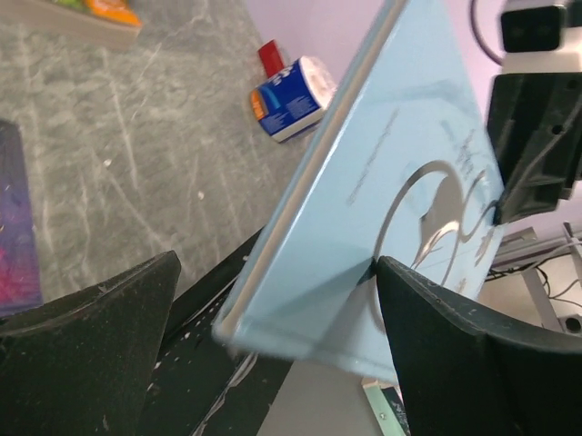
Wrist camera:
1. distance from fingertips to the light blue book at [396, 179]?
60 mm
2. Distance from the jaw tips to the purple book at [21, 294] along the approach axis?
13 mm
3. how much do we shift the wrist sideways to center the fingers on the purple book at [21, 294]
left 150 mm
